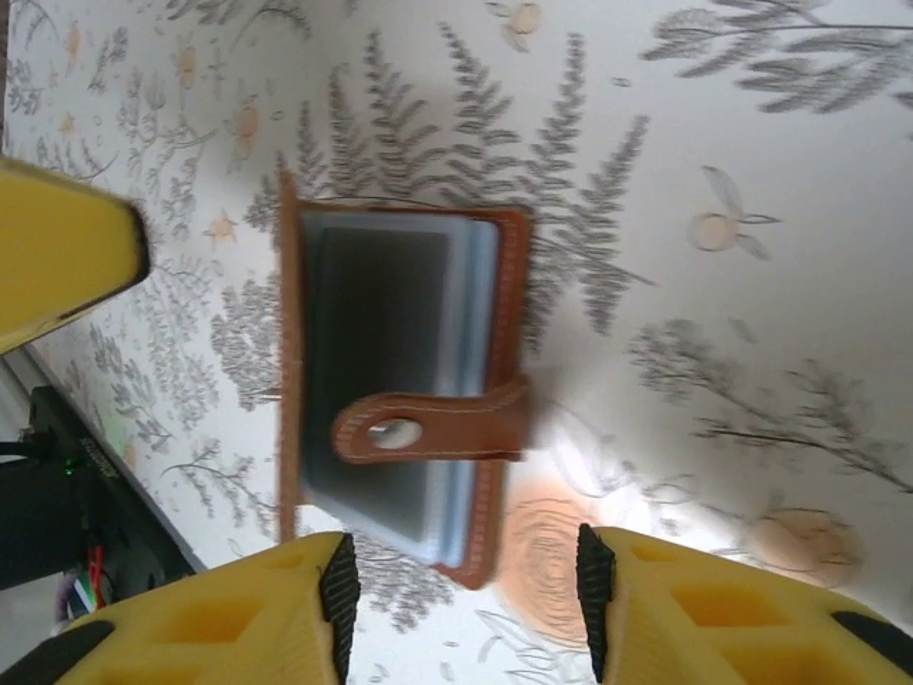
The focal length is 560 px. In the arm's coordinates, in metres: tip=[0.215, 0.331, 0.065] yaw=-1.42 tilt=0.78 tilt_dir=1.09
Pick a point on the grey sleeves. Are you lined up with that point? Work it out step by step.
Grey sleeves: at (378, 377)
Spot straight below the gripper: (602, 486)
Gap right in the image ≈ -0.063 m
Gap up in the image ≈ 0.026 m
Image right, in the arm's axes = (cos(yaw), sin(yaw)) = (cos(-1.42), sin(-1.42)) = (0.150, -0.989)
Image up, in the arm's axes = (-sin(yaw), cos(yaw)) = (0.989, 0.150)
Move = gap right × image right + gap up × image up = -0.063 × (0.150, -0.989) + 0.026 × (0.989, 0.150) = (0.016, 0.066) m
New position = tip + move = (0.215, 0.331) + (0.016, 0.066) = (0.231, 0.397) m
Length of the move = √(0.016² + 0.066²) = 0.068 m
Lined up (within 0.02 m)? 0.068 ≥ 0.02, so no
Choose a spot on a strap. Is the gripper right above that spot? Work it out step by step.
Strap: at (430, 425)
Spot straight below the gripper: (602, 486)
Gap right in the image ≈ -0.022 m
Gap up in the image ≈ 0.017 m
Image right, in the arm's axes = (cos(yaw), sin(yaw)) = (cos(-1.42), sin(-1.42)) = (0.150, -0.989)
Image up, in the arm's axes = (-sin(yaw), cos(yaw)) = (0.989, 0.150)
Move = gap right × image right + gap up × image up = -0.022 × (0.150, -0.989) + 0.017 × (0.989, 0.150) = (0.014, 0.024) m
New position = tip + move = (0.215, 0.331) + (0.014, 0.024) = (0.229, 0.355) m
Length of the move = √(0.014² + 0.024²) = 0.028 m
Lined up (within 0.02 m)? 0.028 ≥ 0.02, so no
